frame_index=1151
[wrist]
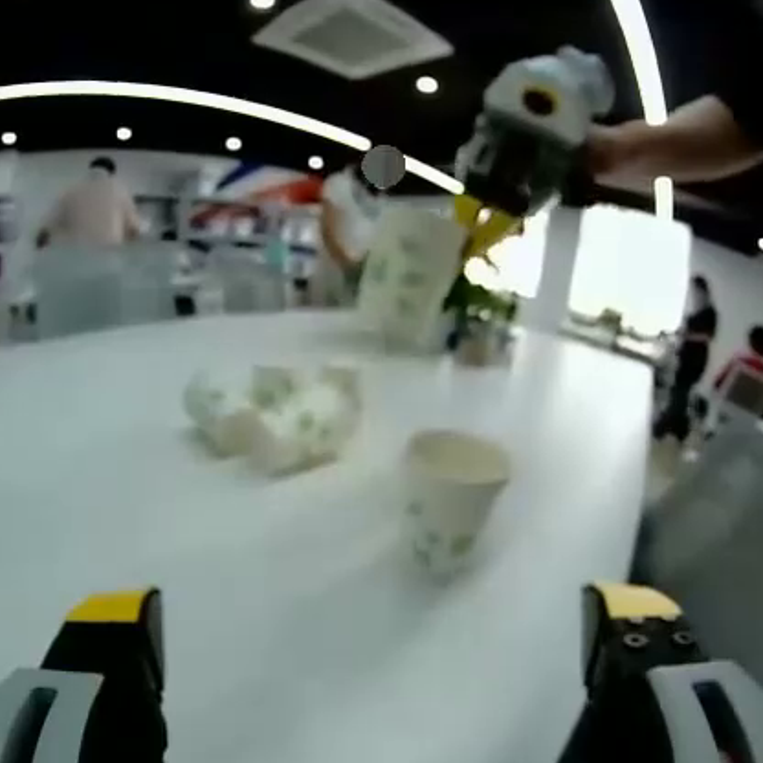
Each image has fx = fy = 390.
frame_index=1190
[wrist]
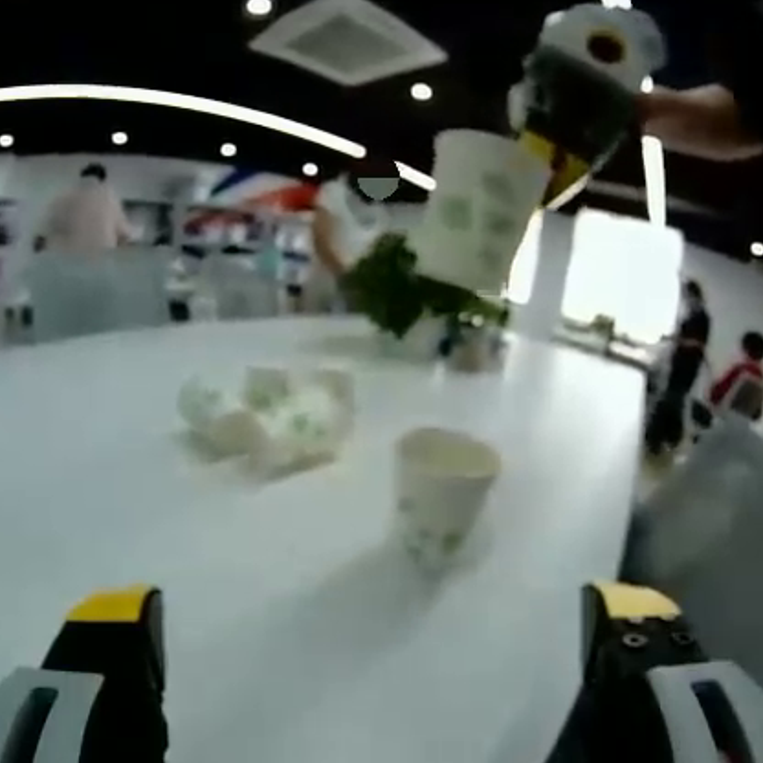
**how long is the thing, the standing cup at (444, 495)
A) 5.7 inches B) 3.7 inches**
B)

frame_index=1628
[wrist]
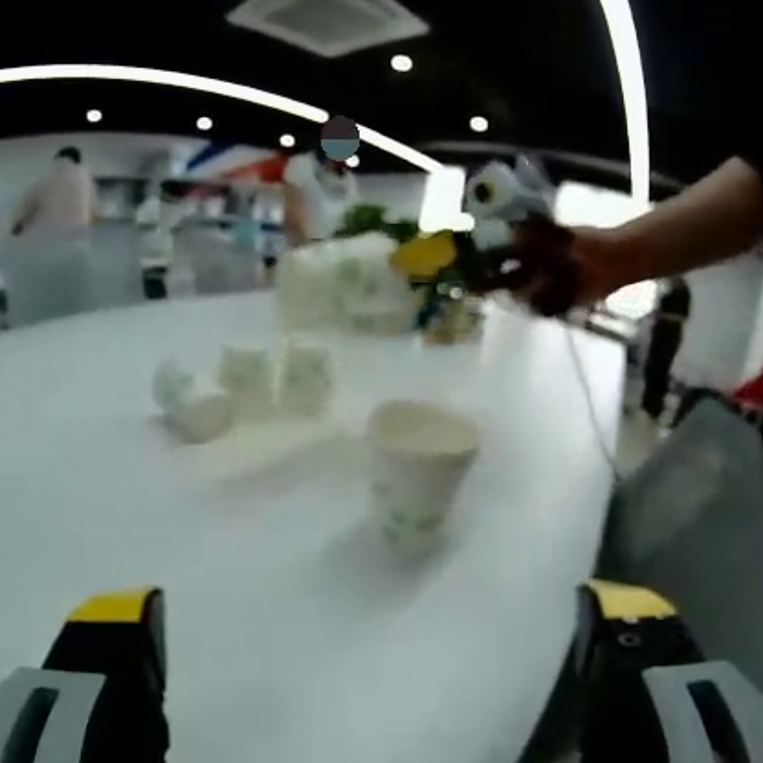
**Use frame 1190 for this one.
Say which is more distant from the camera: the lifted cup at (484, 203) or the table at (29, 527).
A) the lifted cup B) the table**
B)

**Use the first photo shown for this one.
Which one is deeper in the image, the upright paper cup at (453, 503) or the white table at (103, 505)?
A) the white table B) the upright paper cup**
A)

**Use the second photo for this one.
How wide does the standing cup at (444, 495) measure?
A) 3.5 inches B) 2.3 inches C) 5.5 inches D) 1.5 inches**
B)

